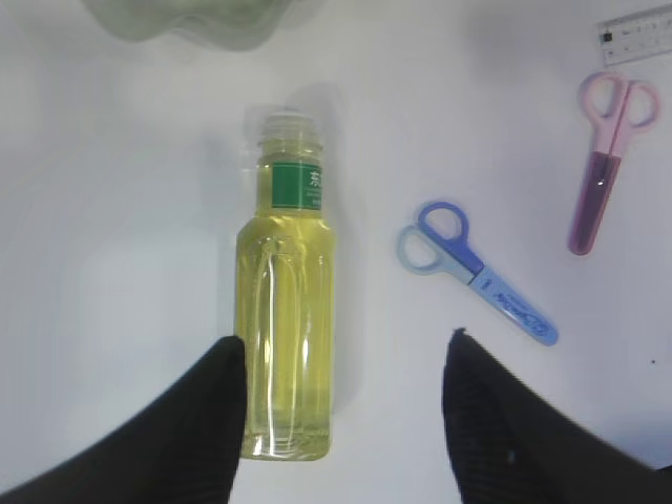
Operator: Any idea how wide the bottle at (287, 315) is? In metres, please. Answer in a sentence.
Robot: The bottle at (287, 315) has a width of 0.057 m.
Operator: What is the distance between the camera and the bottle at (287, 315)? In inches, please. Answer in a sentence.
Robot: The bottle at (287, 315) has a depth from the camera of 11.6 in.
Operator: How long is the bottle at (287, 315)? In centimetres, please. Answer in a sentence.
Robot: The actual length of the bottle at (287, 315) is close to 21.9 cm.
